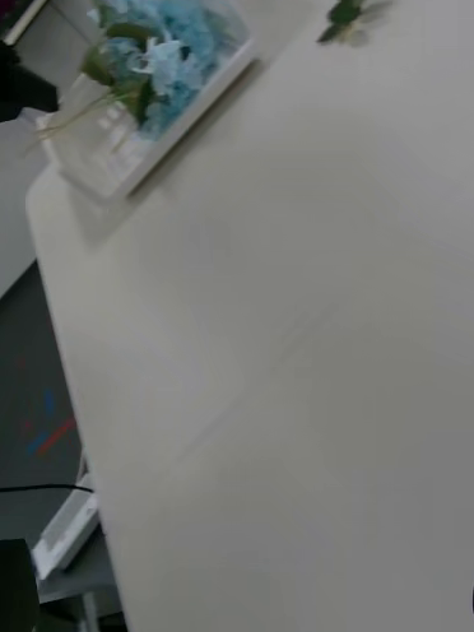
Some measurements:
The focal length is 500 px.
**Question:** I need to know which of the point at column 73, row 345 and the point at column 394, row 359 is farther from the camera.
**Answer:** point at column 73, row 345

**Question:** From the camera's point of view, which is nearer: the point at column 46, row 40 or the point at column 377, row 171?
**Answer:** point at column 377, row 171

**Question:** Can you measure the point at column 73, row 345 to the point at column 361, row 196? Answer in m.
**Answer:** 0.446

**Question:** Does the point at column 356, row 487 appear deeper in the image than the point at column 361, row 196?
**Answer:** nope

